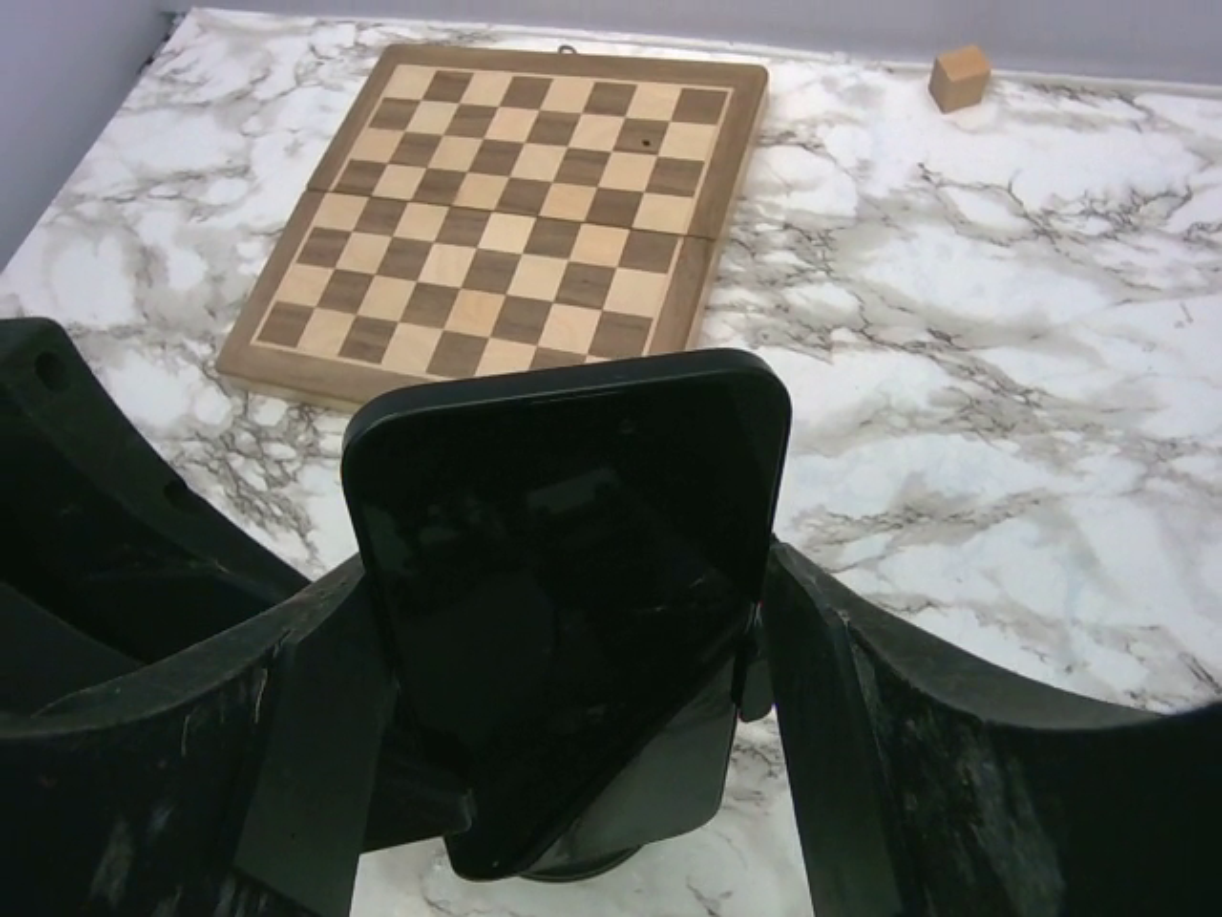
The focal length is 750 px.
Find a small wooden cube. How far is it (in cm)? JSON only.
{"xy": [961, 71], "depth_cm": 45.5}
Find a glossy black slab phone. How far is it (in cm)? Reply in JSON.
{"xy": [562, 524], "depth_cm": 12.6}
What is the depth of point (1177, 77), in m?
0.455
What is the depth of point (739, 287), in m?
0.451
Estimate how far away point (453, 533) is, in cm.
12.1
